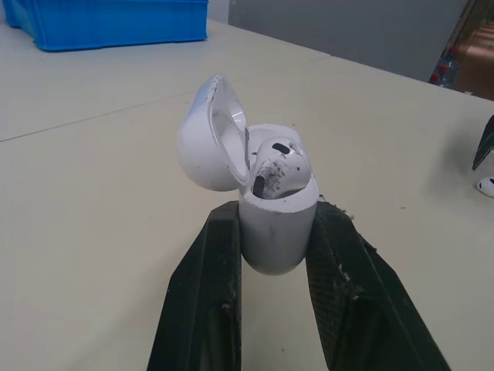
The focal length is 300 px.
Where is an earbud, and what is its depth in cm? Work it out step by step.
Location: (282, 171)
Edges: (254, 168), (310, 168)
Span in the image = 310 - 254 = 56 px
True span ≈ 1.4 cm
Distance from the camera = focal length × true span / span in the image = 300 × 1.4 / 56 = 7.5 cm
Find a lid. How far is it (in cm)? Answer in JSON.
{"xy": [213, 134], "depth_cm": 6.6}
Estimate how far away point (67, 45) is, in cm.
44.4
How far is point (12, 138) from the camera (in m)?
0.252
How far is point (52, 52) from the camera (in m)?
0.444
